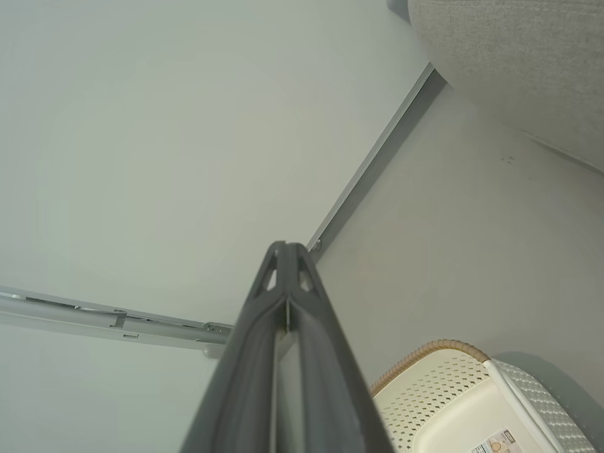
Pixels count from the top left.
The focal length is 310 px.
**Question:** Identify whichever of the surface at <129, 90> and the surface at <554, 177> lies farther from the camera.
**Answer:** surface at <129, 90>

**Question:** How far from the camera would you say the surface at <436, 99> is (centimetres)? No need to be exact. Leave out the unit.
**Answer:** 77

**Question:** camera to the surface at <489, 153> distance pls
(in centimetres) No need to be exact. Leave out the unit.
**Answer:** 60

